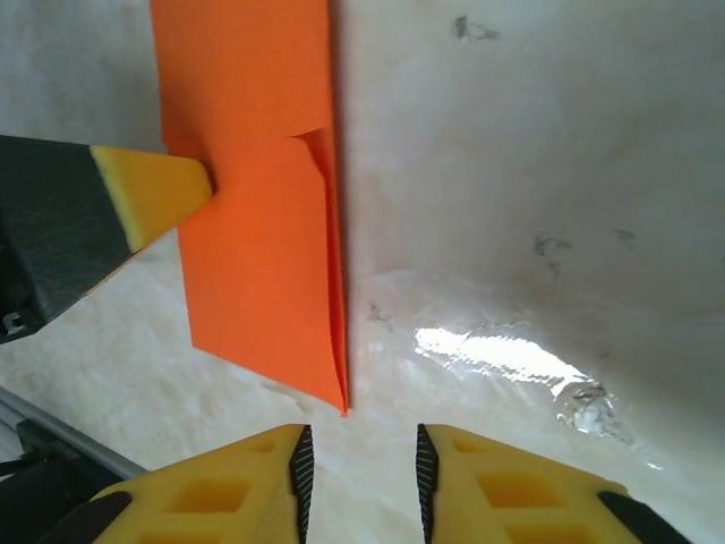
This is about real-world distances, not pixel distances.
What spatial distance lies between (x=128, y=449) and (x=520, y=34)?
317 mm

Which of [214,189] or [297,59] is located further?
[214,189]

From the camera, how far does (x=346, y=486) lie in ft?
0.561

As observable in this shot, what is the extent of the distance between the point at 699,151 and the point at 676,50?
0.020 m

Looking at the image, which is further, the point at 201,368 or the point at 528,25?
the point at 201,368

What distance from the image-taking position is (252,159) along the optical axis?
0.157 meters

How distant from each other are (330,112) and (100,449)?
1.039 ft

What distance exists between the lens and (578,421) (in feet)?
0.367

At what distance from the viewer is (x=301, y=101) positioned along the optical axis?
13.7cm

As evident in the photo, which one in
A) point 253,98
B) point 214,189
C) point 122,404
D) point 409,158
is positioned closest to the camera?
point 409,158

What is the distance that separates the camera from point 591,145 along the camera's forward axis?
3.76 inches

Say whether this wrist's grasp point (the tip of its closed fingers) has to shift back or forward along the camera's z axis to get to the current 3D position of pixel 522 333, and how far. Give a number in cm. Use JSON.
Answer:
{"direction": "forward", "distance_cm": 2.2}

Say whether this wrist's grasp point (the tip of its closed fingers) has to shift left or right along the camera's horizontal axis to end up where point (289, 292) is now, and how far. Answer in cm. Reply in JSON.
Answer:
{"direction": "left", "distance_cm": 2.7}

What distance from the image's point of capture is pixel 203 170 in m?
0.165

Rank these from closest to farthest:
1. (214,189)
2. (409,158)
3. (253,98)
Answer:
(409,158) → (253,98) → (214,189)

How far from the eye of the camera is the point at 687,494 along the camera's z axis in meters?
0.101

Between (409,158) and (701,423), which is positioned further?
(409,158)

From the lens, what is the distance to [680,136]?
3.40 inches

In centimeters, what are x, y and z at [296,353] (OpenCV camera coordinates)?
(-2.5, 2.9, 16.7)

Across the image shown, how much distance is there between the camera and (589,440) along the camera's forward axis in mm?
111

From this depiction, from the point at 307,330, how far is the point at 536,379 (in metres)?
0.079

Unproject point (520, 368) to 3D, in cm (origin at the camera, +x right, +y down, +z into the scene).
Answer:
(4.2, 2.4, 11.8)

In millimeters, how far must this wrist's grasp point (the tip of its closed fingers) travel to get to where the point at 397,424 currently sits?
57

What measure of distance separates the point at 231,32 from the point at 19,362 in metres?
0.387

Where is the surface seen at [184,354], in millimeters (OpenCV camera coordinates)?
(-88, 38, 218)

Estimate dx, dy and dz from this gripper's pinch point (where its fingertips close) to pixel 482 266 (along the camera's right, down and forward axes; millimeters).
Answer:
(31, -38, 24)

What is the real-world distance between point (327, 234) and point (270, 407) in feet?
0.281
